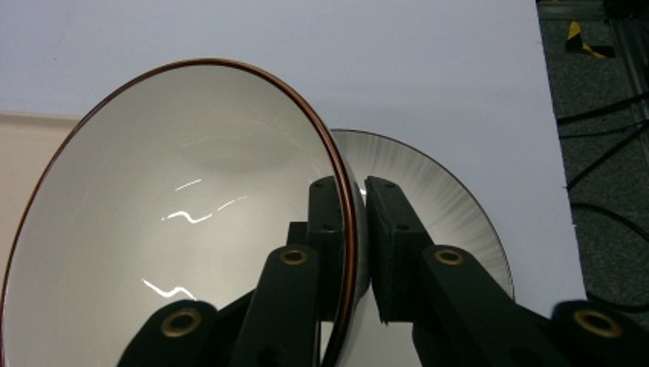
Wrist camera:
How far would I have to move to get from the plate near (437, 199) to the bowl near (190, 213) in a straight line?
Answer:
13.5 cm.
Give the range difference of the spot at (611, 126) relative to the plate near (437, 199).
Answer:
81.1 cm.
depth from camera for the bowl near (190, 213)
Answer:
16.9 cm.
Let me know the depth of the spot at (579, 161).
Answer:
96.9 cm.
